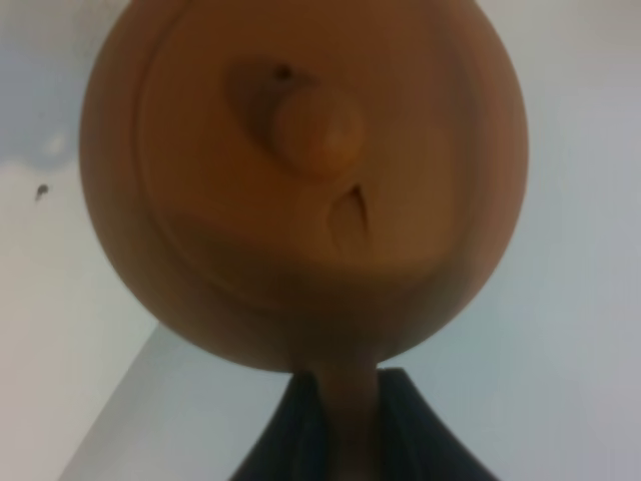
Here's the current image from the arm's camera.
I want the one farther from the camera, the surface at (332, 455) or the surface at (9, 414). Reply in plain English. Answer: Of the surface at (332, 455) and the surface at (9, 414), the one with the larger depth is the surface at (9, 414).
how far away is the surface at (21, 294) from the camera in this shot
Reply in plain English. Answer: The surface at (21, 294) sits 26.9 centimetres from the camera.
How much is the distance from the surface at (21, 294) to the surface at (274, 454)? Reply in plain English. Answer: The surface at (21, 294) and the surface at (274, 454) are 22.1 centimetres apart.
Please tell me the depth of the surface at (465, 356) as seen from the camera. Reply in plain English. Answer: The surface at (465, 356) has a depth from the camera of 41.4 centimetres.
Check whether the surface at (383, 461) lies at a greater depth than the surface at (216, 425). Answer: no
I'd like the distance from the camera to the surface at (274, 454). Reply in plain English. Answer: Measured from the camera, the surface at (274, 454) is 8.7 centimetres away.
need distance the surface at (332, 455) to the surface at (465, 356)
Reply in plain English. Answer: Taking depth into account, the surface at (332, 455) and the surface at (465, 356) are 32.8 centimetres apart.
